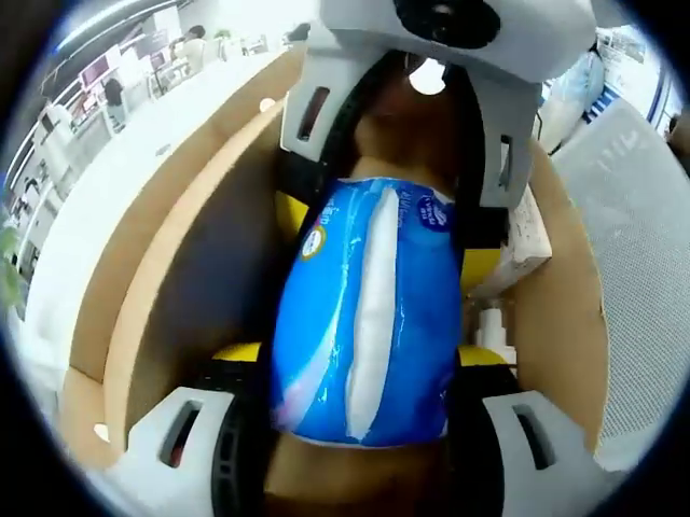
### Say whether point column 206, row 229 is located less than 10 centimetres from the camera that shot this.
yes

### Is point column 308, row 88 more remote from the camera than point column 500, row 268?
no

### how far away is point column 337, row 190 from the camera in this shot
Reply in plain English.
Point column 337, row 190 has a depth from the camera of 11.5 centimetres.

### Judging from the image, how far is point column 283, row 207 from point column 337, row 190? Reply in plain English.
The distance separating point column 283, row 207 and point column 337, row 190 is roughly 3.1 centimetres.

### Camera-to-point column 286, row 391 range? Reply in plain English.
From the look of it, point column 286, row 391 is 7.4 centimetres from the camera.

### Looking at this photo, what's the depth of point column 283, row 207? Reply in plain English.
Along the camera's viewing axis, point column 283, row 207 is 11.7 centimetres out.

### How far away does point column 192, row 374 sit from the point where this was shot? Reply in plain English.
The range from the camera to point column 192, row 374 is 6.2 centimetres.

